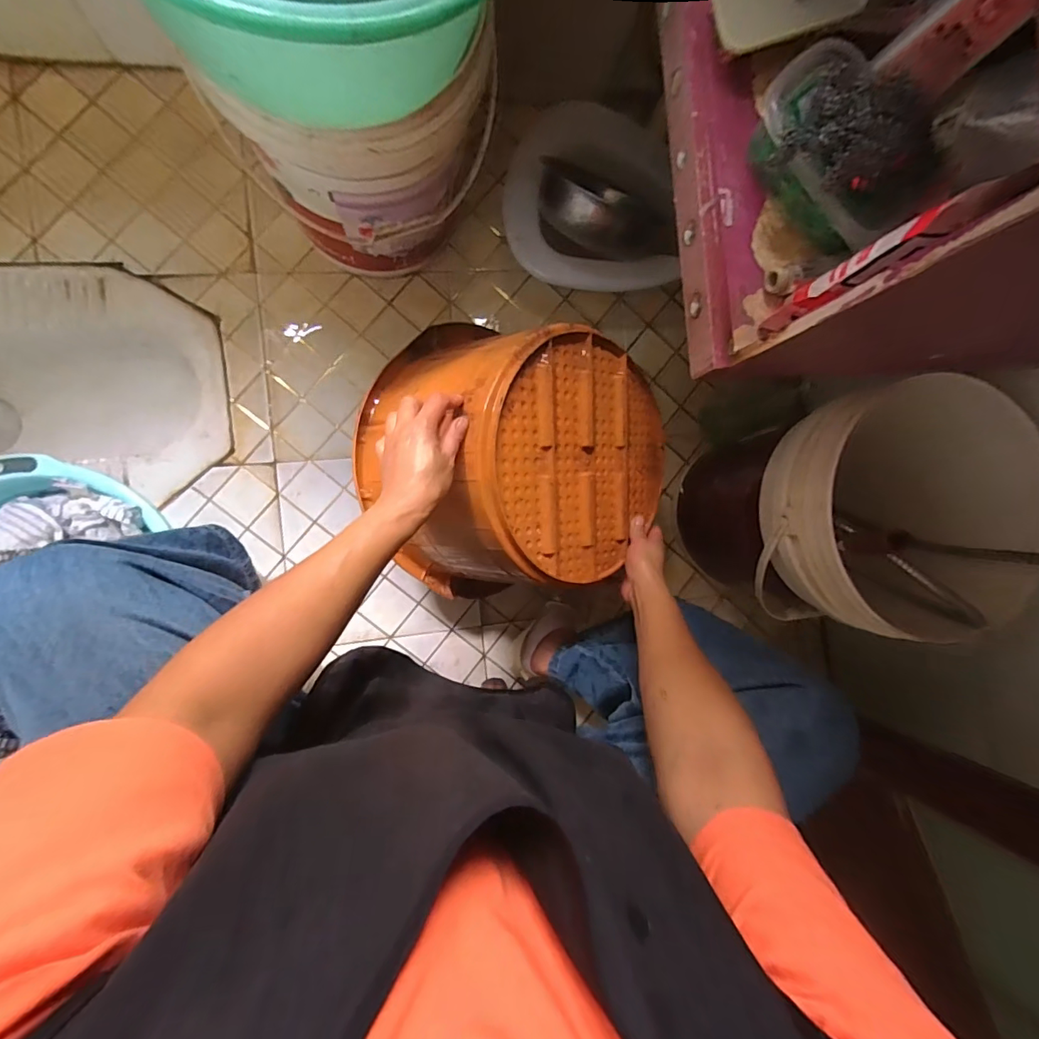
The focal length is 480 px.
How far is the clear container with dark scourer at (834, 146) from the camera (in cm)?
39.8
